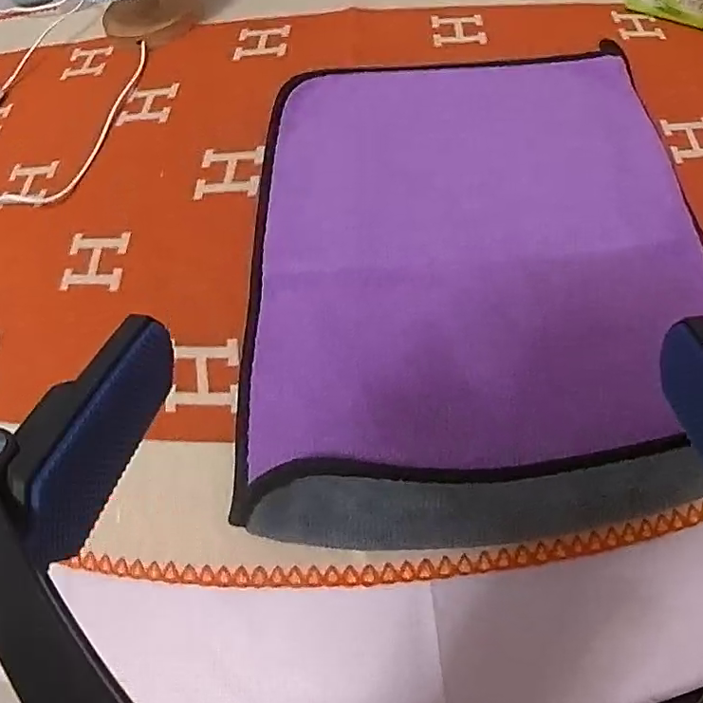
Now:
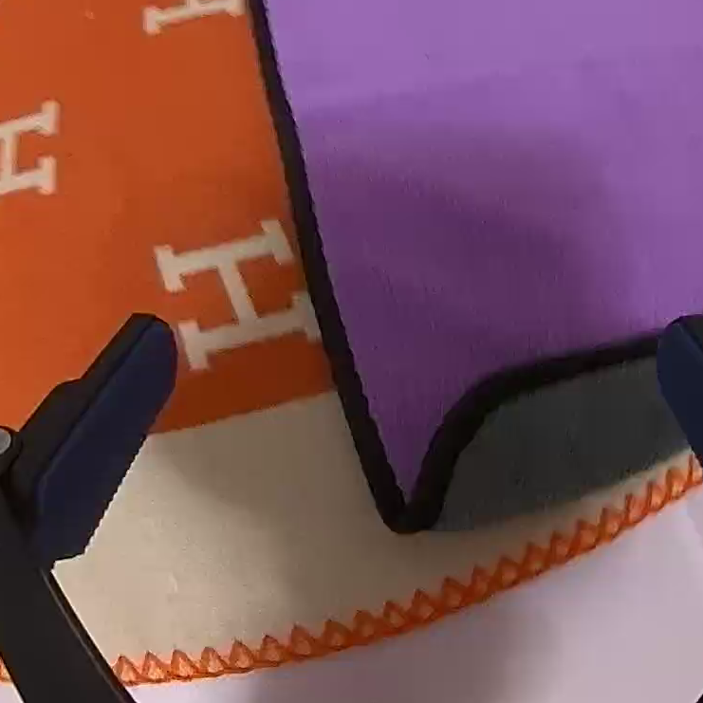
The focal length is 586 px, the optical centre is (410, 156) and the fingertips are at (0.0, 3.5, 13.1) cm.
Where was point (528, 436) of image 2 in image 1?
[320, 501]
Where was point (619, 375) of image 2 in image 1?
[396, 485]
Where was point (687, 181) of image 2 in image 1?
[519, 371]
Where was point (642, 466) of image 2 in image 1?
[403, 549]
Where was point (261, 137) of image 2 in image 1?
[242, 286]
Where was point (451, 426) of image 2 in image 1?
[272, 476]
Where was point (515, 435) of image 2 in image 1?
[311, 496]
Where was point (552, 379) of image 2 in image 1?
[347, 473]
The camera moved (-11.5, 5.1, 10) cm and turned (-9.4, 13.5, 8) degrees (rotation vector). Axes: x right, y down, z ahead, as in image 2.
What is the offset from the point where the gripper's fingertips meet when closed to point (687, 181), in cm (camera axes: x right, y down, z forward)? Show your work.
In image 1: (519, 371)
Lens distortion: large, but it has little effect on this depth
Corrected for the turn = (519, 371) rotated by (9.4, -13.5, -8) degrees = (399, 257)
Shift in x = 399 − 687 = -288 px
Pixels from centre = 399 − 410 = -11 px
Depth = (focal length × move right − pixels from centre × move ahead) ÷ shift = (586 × (-11.5) − (-11) × 10) ÷ (-288) = (-6739 − (-110)) ÷ (-288) = -6629 ÷ (-288) = 23.0 cm
Right of the camera ≈ 11.8 cm
Down from the camera ≈ 1.1 cm
From the fingertips = (right, down, depth) − fingertips = (11.8, 1.1, 23.0) − (0.0, 3.5, 13.1) = (11.8, -2.4, 9.9) cm
Between the fingers? no
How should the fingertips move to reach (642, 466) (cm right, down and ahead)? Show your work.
In image 1: (403, 549)
Lens distortion: too large to triangulate
Estimated depth ≈ 15.4 cm
Right of the camera ≈ 7.3 cm
Down from the camera ≈ 9.7 cm
From the fingertips = (right, down, depth) − fingertips = (7.3, 9.7, 15.4) − (0.0, 3.5, 13.1) = (7.3, 6.2, 2.3) cm
Between the fingers? no
